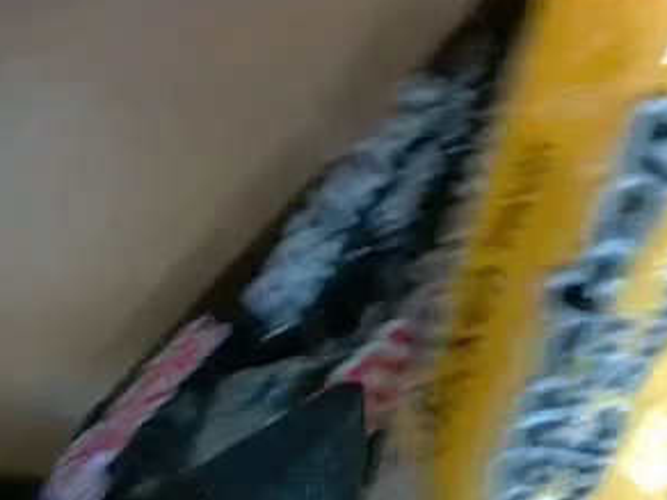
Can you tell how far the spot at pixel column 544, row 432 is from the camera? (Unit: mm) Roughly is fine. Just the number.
102

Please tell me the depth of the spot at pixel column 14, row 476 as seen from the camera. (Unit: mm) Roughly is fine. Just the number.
157

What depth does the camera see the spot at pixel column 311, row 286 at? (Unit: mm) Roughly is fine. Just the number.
120

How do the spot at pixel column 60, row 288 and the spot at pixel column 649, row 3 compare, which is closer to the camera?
spot at pixel column 649, row 3

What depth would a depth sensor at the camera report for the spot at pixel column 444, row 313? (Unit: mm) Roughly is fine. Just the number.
106

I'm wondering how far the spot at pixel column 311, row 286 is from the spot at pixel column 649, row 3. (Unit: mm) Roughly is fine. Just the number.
65

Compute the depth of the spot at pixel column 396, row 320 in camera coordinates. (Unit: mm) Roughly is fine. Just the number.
113

